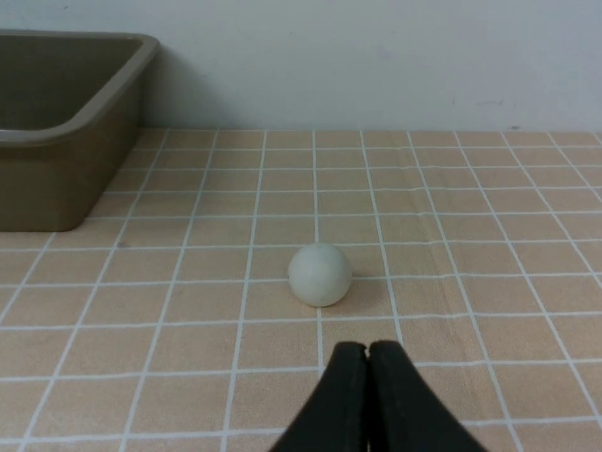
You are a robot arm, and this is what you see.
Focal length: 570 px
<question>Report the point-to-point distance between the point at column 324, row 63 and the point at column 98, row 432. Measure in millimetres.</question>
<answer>Approximately 381 millimeters.</answer>
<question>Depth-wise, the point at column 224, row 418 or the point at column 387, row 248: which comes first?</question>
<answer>The point at column 224, row 418.</answer>
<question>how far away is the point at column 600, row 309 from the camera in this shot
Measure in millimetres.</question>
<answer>Approximately 344 millimeters.</answer>
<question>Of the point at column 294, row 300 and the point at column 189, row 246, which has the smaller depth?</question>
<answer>The point at column 294, row 300.</answer>
